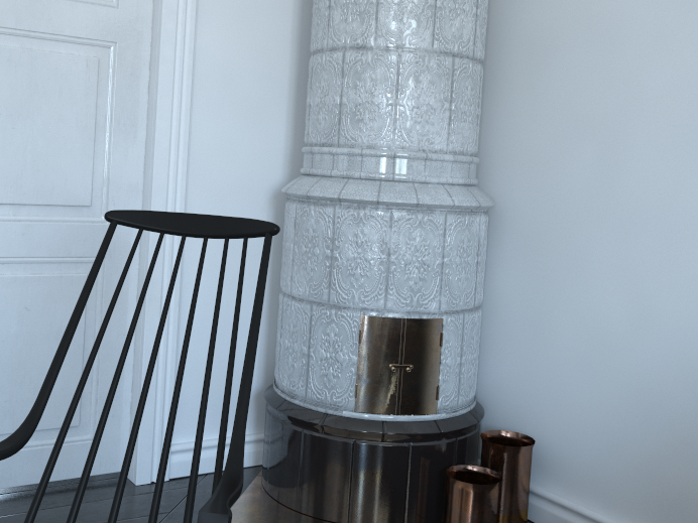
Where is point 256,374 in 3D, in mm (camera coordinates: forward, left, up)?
(3304, 342, -415)

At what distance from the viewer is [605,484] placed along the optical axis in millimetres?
2793

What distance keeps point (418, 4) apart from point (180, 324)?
1.35 meters

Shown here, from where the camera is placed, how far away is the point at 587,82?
281 cm

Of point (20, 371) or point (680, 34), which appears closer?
point (680, 34)

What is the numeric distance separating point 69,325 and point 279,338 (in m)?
1.33

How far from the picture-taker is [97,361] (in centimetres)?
299

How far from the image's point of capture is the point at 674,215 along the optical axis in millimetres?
2575

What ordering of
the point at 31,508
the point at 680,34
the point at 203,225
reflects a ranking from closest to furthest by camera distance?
the point at 31,508
the point at 203,225
the point at 680,34

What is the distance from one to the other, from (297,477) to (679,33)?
1789 mm

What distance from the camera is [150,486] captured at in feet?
10.0

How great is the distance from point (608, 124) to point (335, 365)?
1134 millimetres

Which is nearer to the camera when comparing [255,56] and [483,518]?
[483,518]

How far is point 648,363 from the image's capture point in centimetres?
266

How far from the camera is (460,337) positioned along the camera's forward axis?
9.60ft

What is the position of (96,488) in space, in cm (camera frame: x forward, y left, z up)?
(299, 85, -76)

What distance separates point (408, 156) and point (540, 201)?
0.50 meters

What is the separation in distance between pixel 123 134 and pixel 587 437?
1.79 meters

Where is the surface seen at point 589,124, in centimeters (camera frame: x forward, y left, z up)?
(281, -76, 43)

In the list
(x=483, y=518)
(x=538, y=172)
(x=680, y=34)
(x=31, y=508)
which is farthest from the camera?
(x=538, y=172)

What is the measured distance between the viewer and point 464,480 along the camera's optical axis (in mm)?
2904

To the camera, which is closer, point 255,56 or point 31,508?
point 31,508

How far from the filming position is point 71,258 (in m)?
2.89
